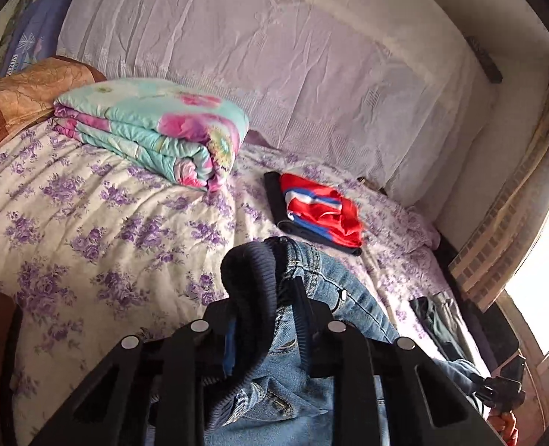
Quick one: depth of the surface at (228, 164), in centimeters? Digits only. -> 41.7
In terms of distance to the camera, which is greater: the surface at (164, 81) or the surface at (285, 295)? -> surface at (164, 81)
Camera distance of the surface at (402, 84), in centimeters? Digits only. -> 66.3
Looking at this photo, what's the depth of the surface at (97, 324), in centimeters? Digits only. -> 14.5
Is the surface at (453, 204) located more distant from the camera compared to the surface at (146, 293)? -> yep
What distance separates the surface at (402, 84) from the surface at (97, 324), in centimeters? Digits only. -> 104.2
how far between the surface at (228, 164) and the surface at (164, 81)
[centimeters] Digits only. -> 44.9
